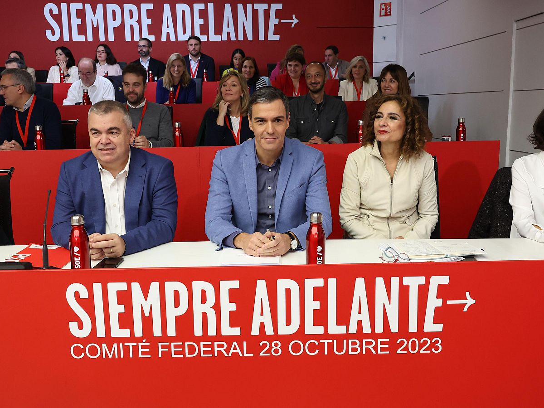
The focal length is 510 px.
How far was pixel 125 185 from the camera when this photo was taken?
7.33 ft

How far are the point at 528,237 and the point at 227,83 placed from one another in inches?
106

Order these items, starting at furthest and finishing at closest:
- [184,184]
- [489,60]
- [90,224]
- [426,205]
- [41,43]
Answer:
[41,43] > [489,60] > [184,184] > [426,205] > [90,224]

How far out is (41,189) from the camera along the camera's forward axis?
11.0 feet

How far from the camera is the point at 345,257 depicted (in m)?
1.79

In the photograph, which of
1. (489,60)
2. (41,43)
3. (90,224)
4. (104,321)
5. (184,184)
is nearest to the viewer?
(104,321)

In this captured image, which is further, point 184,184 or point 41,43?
point 41,43

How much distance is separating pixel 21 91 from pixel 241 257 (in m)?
3.08

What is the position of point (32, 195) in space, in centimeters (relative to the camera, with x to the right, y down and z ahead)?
(-159, -6, 335)

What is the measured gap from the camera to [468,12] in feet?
19.0

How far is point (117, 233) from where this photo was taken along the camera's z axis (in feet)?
7.54

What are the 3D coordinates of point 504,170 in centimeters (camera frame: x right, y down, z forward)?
(111, -16, 253)

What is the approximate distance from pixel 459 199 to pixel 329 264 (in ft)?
8.07

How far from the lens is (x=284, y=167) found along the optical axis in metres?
2.30

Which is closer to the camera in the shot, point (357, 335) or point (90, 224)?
point (357, 335)

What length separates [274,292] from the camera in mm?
1477

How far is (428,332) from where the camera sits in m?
1.53

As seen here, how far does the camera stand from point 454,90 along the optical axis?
247 inches

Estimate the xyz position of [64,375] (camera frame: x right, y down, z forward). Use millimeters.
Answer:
(-608, 503, 1480)

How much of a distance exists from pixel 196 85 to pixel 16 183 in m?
3.22

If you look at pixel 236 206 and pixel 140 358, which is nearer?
pixel 140 358

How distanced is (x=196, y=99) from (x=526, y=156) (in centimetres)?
435

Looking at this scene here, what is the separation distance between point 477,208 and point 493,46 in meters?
2.40
